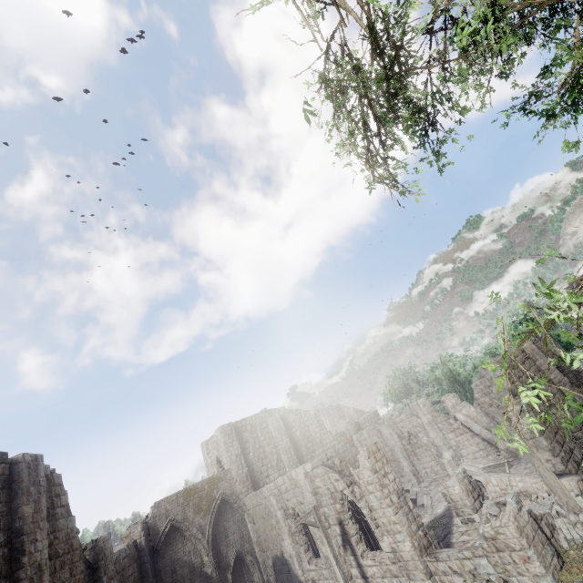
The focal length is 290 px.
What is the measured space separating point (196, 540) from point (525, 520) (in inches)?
810

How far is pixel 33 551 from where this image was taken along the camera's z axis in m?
11.1

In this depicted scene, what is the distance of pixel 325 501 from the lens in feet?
54.6

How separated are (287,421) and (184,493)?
11.6 m

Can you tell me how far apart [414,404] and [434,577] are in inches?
626

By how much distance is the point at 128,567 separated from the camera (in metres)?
16.9

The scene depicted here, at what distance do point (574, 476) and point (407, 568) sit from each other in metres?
8.21

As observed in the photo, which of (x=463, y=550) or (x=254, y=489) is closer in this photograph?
(x=463, y=550)

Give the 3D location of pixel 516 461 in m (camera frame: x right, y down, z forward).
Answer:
(15.25, 11.54, 19.80)

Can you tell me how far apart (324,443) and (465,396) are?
642 inches

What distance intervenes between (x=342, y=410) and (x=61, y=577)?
33357 mm

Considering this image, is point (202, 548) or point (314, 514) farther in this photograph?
point (202, 548)

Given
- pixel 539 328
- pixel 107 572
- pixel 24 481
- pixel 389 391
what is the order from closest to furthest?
1. pixel 539 328
2. pixel 24 481
3. pixel 107 572
4. pixel 389 391

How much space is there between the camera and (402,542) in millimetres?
12664

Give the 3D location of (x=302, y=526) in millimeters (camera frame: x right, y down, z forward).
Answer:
(753, 15515, 19281)

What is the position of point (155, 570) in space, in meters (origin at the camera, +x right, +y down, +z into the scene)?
(-8.67, 17.78, 18.56)

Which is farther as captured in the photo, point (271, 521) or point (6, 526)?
point (271, 521)

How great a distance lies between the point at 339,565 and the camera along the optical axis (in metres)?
13.7

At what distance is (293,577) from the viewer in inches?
739

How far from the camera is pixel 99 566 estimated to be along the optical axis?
1431 cm

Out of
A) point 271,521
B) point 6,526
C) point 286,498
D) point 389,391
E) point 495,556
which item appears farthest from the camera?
point 389,391

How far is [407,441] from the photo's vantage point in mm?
28078

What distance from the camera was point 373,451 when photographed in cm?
1444
